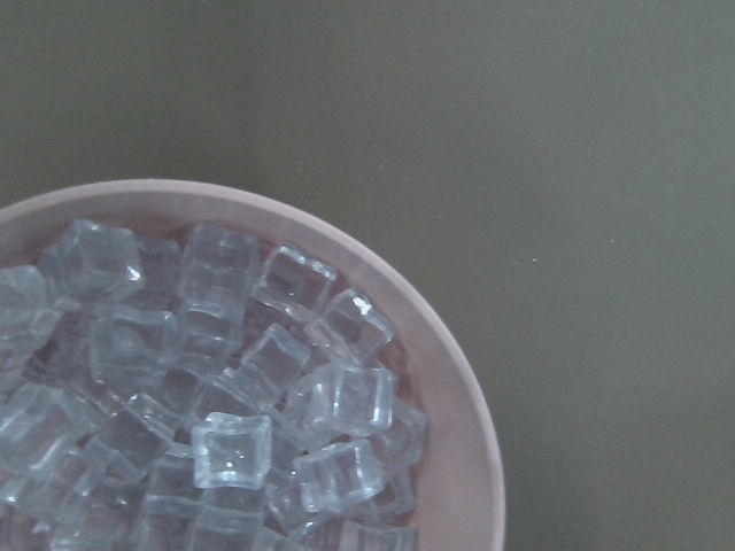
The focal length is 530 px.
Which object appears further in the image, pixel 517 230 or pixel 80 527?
pixel 517 230

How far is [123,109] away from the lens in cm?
24.2

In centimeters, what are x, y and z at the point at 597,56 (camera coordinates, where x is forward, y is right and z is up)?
(26.7, 11.5, 11.1)

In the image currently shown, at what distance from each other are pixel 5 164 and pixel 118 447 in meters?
0.139

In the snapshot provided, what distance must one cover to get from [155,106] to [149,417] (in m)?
0.139

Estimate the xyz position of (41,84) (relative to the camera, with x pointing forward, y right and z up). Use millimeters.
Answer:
(237, -146, 87)

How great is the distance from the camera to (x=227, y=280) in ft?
0.631

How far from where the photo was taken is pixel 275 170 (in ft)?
0.823

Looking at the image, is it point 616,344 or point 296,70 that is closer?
point 296,70

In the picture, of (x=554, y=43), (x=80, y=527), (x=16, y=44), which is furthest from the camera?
(x=554, y=43)

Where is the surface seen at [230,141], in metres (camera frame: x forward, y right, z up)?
(0.248, -0.064, 0.064)

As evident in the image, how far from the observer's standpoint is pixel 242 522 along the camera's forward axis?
0.202 meters

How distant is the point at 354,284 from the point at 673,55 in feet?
0.703

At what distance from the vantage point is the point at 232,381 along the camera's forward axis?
0.662 ft

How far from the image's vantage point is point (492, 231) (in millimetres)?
264

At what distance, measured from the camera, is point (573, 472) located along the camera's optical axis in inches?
10.79

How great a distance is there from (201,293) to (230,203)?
48 mm

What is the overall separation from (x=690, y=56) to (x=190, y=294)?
0.272m

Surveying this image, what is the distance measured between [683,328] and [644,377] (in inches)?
1.29

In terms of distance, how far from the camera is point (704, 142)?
276mm

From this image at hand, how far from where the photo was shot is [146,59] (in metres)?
0.242

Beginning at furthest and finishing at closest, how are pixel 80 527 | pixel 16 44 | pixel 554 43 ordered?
pixel 554 43 > pixel 16 44 > pixel 80 527

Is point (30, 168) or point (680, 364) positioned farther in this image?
point (680, 364)
